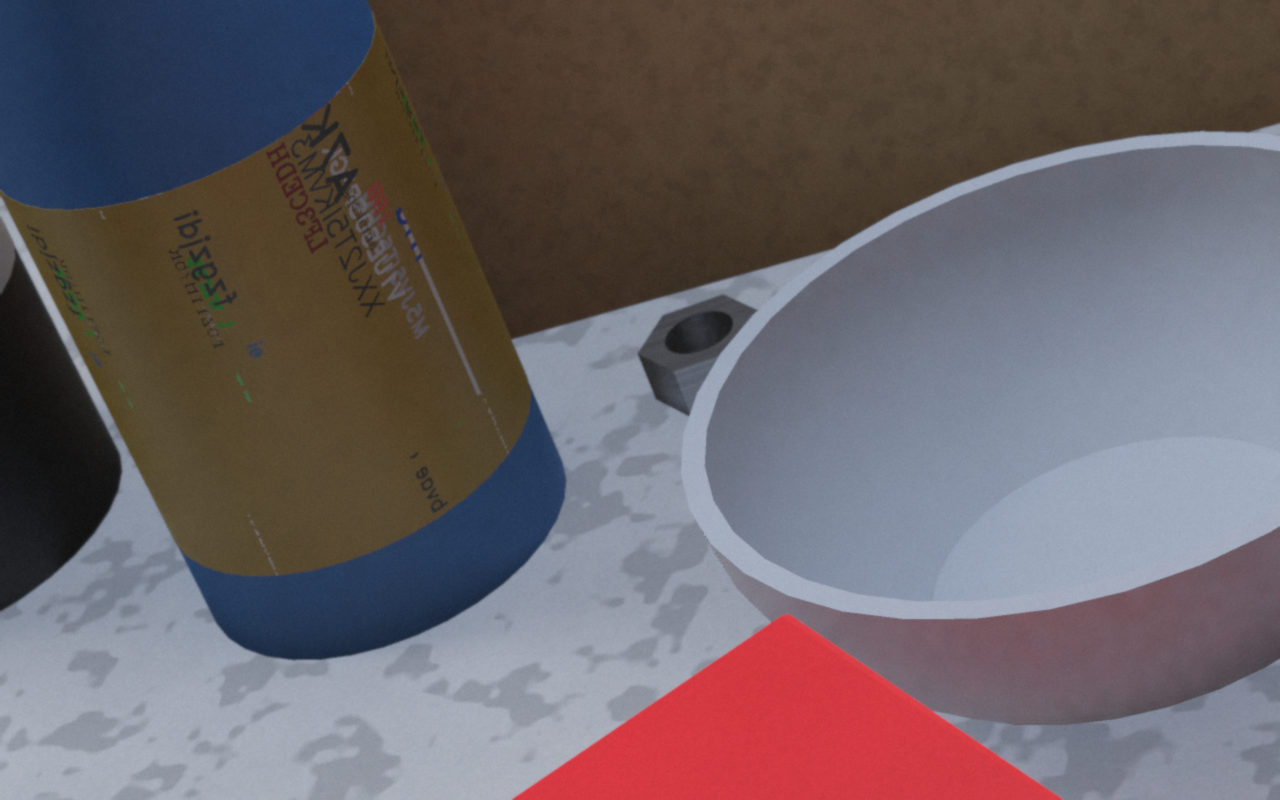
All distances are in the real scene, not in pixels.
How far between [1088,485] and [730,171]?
0.093m

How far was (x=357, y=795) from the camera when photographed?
454 millimetres

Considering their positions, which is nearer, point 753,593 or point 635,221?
point 753,593

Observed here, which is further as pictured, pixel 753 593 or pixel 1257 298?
pixel 1257 298

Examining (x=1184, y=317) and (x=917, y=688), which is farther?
(x=1184, y=317)

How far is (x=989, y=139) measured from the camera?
1.691 feet

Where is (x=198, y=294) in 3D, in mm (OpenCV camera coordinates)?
(-56, -13, 449)

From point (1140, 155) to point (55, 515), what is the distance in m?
0.173

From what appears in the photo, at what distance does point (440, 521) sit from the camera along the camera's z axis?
473mm

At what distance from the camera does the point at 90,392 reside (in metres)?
0.566

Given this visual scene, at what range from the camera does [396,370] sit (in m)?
0.462

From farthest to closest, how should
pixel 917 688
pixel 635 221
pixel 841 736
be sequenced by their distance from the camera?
pixel 635 221
pixel 917 688
pixel 841 736

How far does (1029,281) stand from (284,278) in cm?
9.6

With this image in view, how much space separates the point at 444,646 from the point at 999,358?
0.084m

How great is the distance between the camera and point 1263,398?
0.446 meters

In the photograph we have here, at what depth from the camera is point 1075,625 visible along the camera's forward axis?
1.247ft

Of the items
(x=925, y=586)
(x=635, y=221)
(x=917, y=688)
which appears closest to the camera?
(x=917, y=688)

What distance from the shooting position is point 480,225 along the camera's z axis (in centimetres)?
52.5

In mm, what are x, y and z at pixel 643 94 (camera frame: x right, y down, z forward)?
(1, -44, 512)

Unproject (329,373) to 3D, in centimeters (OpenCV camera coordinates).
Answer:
(-4.0, -0.3, 45.8)

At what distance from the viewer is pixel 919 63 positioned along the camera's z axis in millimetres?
509

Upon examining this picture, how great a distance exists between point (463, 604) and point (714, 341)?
0.190ft
